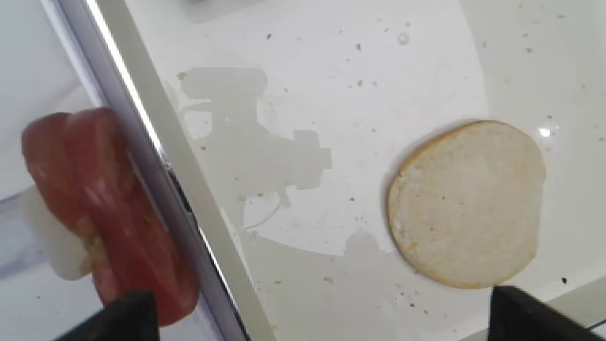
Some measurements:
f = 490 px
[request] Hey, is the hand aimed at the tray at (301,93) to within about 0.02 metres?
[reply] no
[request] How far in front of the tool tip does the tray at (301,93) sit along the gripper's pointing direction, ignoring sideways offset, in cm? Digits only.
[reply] 14.0
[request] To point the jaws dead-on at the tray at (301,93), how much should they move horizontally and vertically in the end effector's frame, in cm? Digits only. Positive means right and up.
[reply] [-0.9, 3.6]
